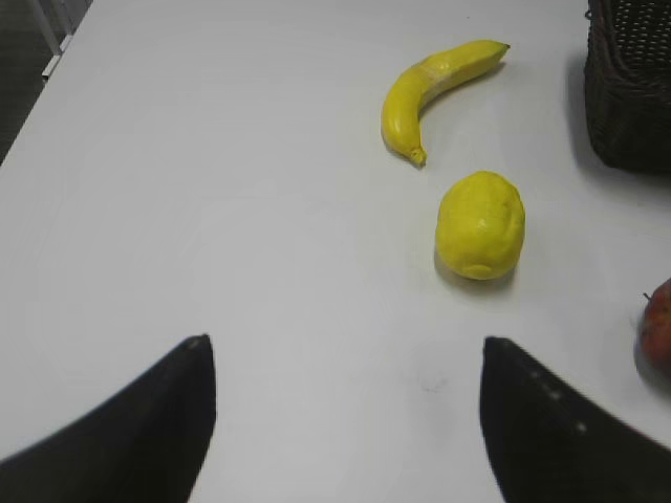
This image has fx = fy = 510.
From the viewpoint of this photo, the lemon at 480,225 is 33.3 centimeters away.
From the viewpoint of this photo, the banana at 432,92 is 47.7 centimeters away.
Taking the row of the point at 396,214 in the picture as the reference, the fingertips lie below it.
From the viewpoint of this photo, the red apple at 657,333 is 30.0 centimeters away.
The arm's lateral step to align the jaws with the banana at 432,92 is 8.5 centimeters right.
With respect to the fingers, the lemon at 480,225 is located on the right.
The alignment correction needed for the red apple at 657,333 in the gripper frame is 18.2 centimeters right and 8.8 centimeters down.
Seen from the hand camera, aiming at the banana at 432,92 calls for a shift up.
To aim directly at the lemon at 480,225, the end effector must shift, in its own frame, down.
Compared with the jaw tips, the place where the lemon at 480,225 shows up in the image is higher.
